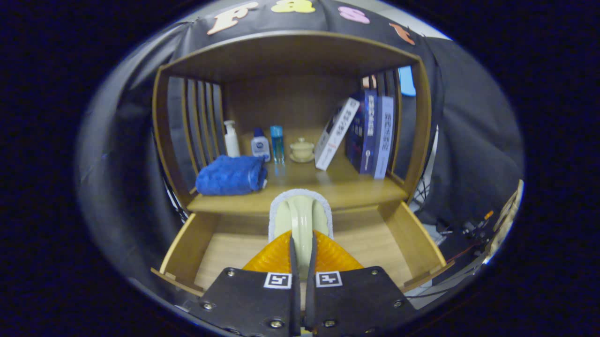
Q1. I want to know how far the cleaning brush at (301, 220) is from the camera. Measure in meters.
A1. 0.138 m

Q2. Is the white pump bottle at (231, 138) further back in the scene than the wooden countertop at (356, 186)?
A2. Yes

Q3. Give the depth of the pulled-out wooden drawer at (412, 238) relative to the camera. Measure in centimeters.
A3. 24.7 cm

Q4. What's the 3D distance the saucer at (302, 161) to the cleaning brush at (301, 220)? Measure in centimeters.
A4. 38.1 cm

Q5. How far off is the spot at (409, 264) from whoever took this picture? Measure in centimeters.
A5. 22.8 cm

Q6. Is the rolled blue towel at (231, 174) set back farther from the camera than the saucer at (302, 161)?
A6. No

